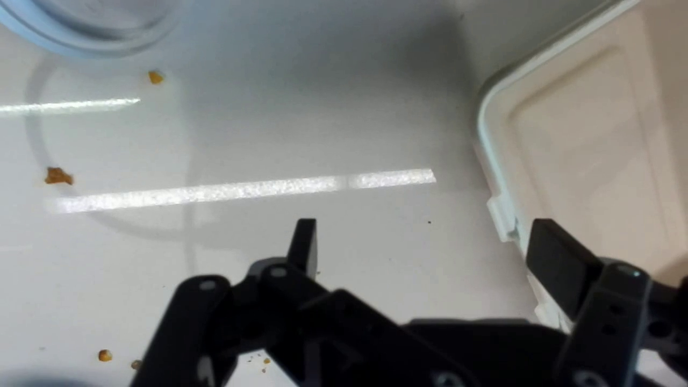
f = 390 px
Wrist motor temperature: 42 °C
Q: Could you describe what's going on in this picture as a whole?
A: A black gripper reaches in over a pale, glossy surface that reflects bright streaks of light. A few small orange-brown crumbs are scattered on the left and near the bottom, with part of a round, bluish, see-through object in the top left corner. On the right is a pale container or lid with rounded corners and a clip on its edge.
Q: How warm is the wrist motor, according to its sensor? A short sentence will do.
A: The wrist motor is at 42 °C.
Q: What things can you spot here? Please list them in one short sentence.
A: I can see a black gripper, a pale container or lid, part of a round bluish object, and some orange-brown crumbs on a shiny pale surface.
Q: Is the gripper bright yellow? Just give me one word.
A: No
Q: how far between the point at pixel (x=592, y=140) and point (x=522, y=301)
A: 12.4cm.
